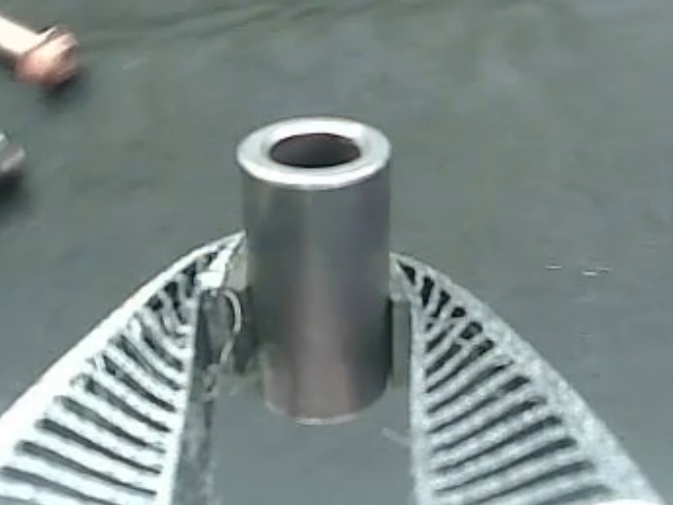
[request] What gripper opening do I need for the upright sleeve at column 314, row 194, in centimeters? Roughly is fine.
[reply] Roughly 2 centimeters.
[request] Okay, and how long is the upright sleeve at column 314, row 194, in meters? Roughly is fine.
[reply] I'd put the upright sleeve at column 314, row 194 at 0.04 meters.
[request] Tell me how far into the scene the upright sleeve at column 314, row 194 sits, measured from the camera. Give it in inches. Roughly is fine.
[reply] About 5 inches from the camera.
